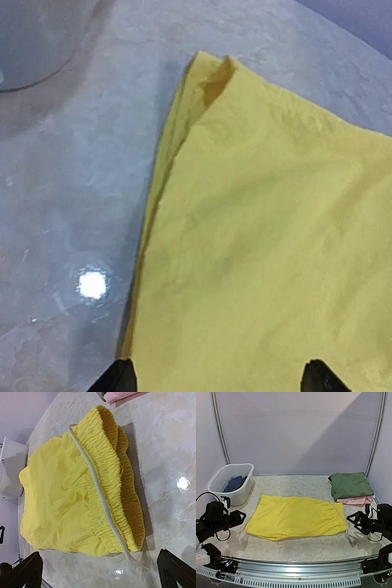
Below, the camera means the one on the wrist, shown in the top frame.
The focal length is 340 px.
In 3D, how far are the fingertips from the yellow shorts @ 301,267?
~18.4 centimetres
